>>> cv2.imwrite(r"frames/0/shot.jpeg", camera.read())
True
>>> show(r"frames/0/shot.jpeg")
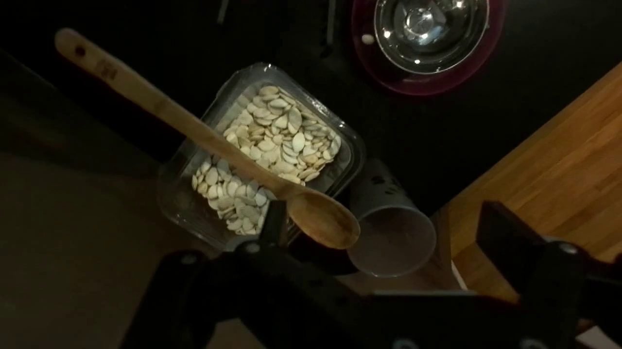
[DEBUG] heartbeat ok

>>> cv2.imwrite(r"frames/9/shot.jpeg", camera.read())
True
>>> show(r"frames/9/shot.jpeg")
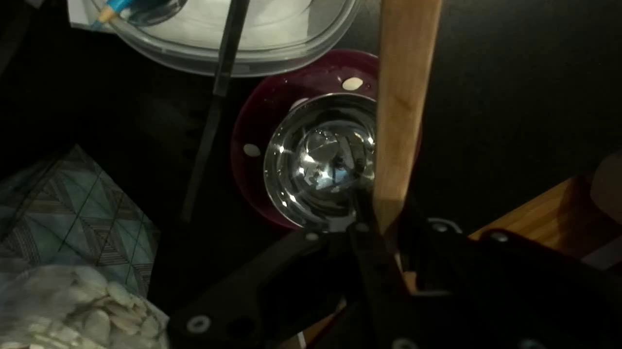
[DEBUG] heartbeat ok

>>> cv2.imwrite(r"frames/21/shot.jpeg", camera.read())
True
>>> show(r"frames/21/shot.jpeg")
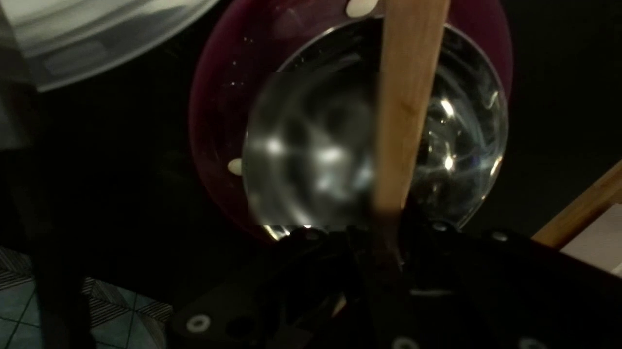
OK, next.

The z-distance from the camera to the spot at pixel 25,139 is seven inches.
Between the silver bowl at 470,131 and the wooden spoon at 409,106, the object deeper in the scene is the silver bowl.
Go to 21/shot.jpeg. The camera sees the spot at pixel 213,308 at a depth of three inches.
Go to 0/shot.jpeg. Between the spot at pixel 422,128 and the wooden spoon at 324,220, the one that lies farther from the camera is the spot at pixel 422,128.
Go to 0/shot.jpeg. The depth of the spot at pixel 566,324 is three inches.
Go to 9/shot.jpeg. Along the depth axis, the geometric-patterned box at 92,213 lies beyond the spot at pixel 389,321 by eight inches.
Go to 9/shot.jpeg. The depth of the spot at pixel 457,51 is thirteen inches.
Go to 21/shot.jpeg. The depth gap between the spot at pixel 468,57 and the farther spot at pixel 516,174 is five inches.
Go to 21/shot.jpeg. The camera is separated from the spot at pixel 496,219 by twelve inches.
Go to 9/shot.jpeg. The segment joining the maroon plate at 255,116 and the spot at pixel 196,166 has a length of five inches.
